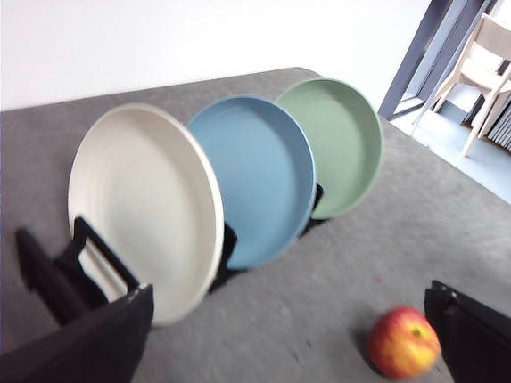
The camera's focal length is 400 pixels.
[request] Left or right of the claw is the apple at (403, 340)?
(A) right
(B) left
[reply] A
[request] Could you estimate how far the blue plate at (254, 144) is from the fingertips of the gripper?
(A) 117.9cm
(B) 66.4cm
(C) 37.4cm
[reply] C
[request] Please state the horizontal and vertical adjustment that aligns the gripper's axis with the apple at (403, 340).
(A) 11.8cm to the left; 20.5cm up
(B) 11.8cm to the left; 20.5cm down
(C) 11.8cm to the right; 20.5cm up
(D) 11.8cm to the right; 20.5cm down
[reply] D
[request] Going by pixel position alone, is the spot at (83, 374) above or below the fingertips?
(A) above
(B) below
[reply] B
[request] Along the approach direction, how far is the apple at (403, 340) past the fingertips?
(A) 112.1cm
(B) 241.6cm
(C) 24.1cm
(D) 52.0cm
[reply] C
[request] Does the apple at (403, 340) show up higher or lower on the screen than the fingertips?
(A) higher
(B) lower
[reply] B
